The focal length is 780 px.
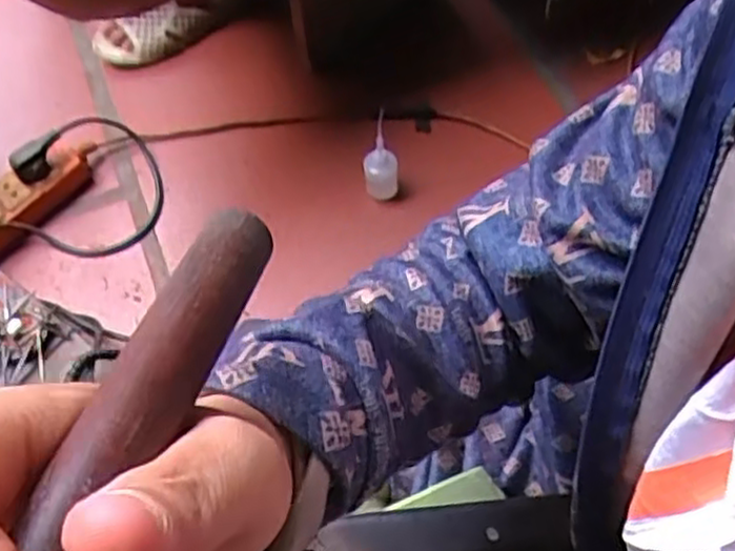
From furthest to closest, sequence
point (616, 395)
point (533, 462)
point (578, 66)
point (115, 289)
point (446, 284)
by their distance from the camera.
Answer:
1. point (578, 66)
2. point (115, 289)
3. point (533, 462)
4. point (446, 284)
5. point (616, 395)

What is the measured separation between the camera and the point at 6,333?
0.69 meters

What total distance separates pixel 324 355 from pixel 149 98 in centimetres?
76.5

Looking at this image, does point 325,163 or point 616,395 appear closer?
point 616,395

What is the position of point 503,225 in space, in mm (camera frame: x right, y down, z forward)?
(58, -21, 331)

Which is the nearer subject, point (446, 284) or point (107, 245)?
point (446, 284)

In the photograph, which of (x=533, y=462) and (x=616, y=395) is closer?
(x=616, y=395)

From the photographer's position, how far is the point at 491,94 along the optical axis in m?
0.95

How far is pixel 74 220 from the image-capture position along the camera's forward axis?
822 millimetres

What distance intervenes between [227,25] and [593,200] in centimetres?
72.7

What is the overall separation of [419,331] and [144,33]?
25.57 inches

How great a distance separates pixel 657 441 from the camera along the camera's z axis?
0.29 metres

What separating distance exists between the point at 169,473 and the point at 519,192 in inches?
9.17

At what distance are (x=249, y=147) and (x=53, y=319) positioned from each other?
0.27 m

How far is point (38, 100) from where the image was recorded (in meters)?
0.91

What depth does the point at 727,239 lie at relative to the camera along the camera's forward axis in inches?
9.41

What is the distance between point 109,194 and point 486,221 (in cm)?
61.4

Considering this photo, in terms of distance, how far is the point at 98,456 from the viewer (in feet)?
0.47

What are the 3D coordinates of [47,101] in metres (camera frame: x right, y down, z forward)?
(-0.368, -0.201, 0.906)

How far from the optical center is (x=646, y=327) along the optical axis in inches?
10.86

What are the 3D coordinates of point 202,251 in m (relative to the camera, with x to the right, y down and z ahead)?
(-0.041, -0.006, 0.197)

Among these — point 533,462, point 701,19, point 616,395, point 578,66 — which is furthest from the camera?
point 578,66

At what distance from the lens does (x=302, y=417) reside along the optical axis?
221 millimetres
